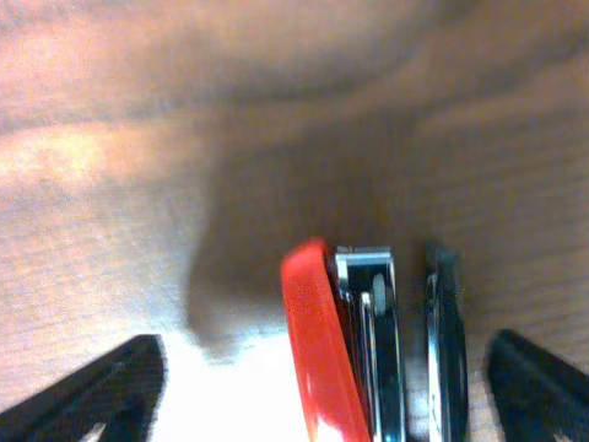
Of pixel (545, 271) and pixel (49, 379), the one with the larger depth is pixel (49, 379).
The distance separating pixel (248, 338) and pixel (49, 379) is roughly 6.3 cm.
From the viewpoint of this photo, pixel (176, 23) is 10.5 cm away.
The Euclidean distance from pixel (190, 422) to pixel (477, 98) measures 11.8 cm.
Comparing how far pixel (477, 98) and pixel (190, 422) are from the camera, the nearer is pixel (477, 98).
